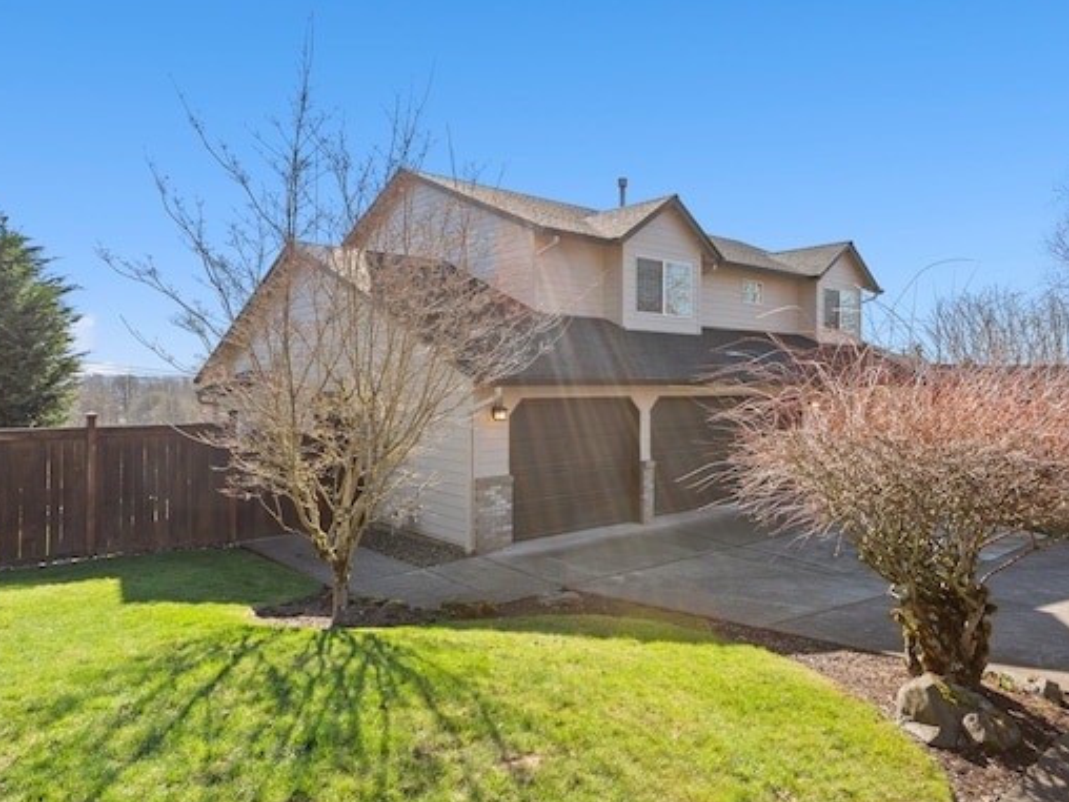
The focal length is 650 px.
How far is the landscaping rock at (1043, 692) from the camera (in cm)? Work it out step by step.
Edge pixels: (1022, 684), (1065, 701)
Real span ≈ 36.0 cm
Apparent span = √((1065 - 1022)² + (701 - 684)²) = 46 px
Depth = focal length · real span / apparent span = 650 · 36.0 / 46 = 508.7 cm
